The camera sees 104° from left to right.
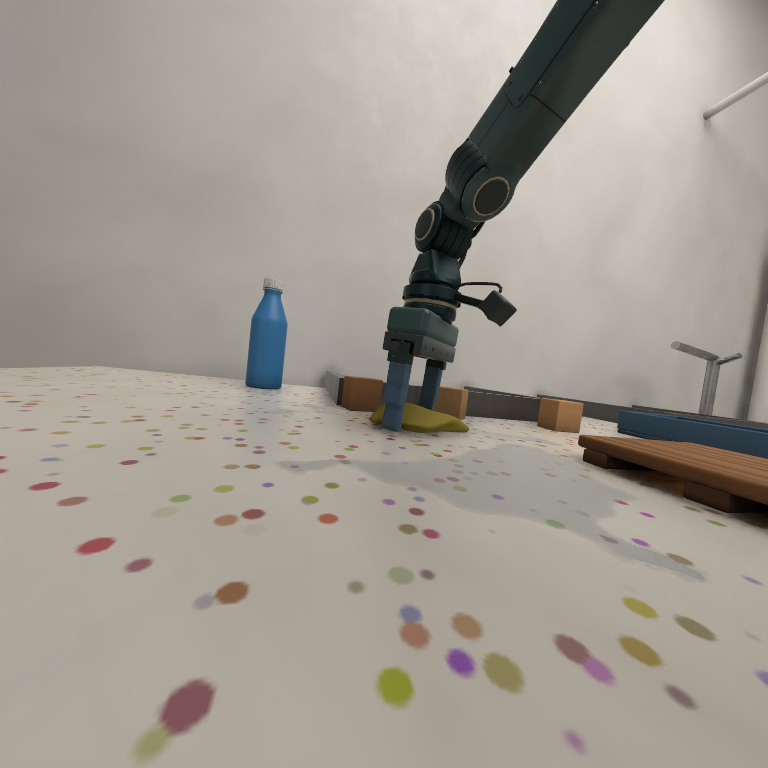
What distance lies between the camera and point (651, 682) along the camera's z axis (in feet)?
0.227

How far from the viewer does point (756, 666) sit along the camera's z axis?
0.077m

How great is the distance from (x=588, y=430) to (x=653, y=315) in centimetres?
96.2

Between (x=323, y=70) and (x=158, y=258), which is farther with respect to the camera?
(x=323, y=70)

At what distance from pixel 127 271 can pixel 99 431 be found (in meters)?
0.729

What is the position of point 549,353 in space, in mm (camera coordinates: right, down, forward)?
(579, -107, 1034)

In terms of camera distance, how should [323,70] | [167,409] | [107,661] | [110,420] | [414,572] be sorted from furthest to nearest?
[323,70]
[167,409]
[110,420]
[414,572]
[107,661]

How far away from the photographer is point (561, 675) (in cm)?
6.8

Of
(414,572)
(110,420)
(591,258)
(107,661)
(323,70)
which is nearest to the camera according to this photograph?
(107,661)

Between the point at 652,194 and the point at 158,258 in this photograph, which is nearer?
the point at 158,258

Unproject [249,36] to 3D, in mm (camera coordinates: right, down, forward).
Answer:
(-337, -871, 741)

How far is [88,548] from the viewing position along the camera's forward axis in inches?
3.59

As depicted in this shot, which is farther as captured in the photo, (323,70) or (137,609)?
(323,70)

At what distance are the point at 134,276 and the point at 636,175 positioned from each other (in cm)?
163.7

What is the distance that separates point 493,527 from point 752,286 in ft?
6.436

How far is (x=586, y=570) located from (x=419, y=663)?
0.080m

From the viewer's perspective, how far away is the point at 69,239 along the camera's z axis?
0.682 meters

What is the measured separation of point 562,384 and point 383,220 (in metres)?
0.822

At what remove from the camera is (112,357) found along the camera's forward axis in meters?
0.720

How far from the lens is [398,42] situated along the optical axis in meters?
0.831

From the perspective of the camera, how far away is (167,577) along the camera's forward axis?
8.4 cm

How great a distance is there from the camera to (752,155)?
3.962 ft

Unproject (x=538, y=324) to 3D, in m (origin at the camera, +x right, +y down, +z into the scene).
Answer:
(0.530, -0.204, 1.014)
